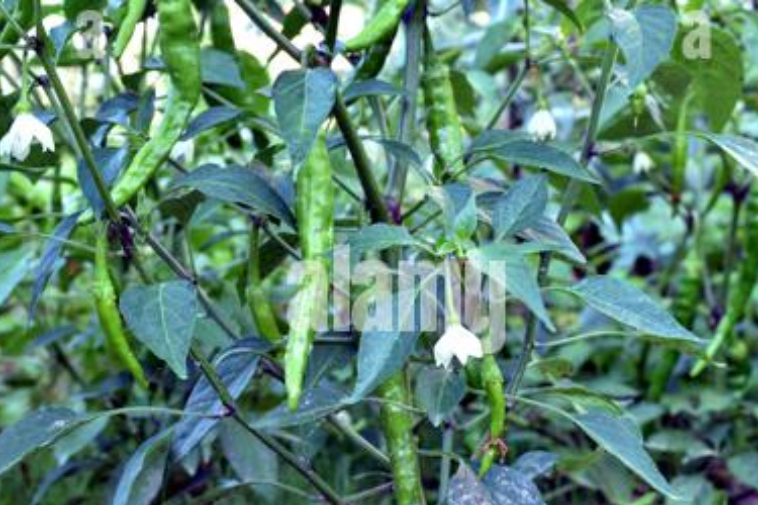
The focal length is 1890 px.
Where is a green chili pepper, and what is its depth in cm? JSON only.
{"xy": [316, 261], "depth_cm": 70.7}
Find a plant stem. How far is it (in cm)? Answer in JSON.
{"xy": [564, 209], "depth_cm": 78.7}
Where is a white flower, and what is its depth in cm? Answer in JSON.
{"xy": [25, 136], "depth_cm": 72.4}
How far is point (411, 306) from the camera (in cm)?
66.4
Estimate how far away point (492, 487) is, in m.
0.723
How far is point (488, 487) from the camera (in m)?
0.722
